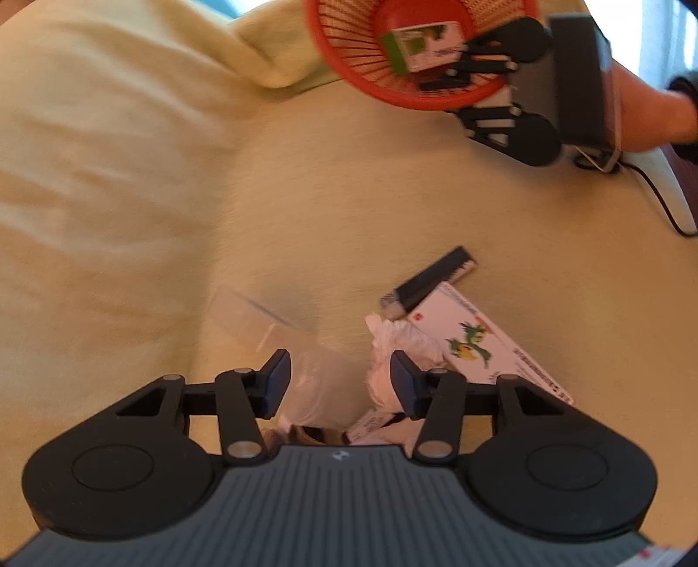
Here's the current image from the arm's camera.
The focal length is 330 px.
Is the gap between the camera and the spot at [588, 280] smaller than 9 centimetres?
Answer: no
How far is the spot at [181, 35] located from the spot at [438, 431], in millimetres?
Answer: approx. 482 millimetres
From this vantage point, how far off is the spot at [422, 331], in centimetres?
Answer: approx. 20.7 centimetres
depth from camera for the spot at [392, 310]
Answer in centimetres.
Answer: approx. 23.2 centimetres
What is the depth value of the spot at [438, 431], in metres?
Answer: approx. 0.068 metres
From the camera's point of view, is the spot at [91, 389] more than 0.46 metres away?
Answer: no
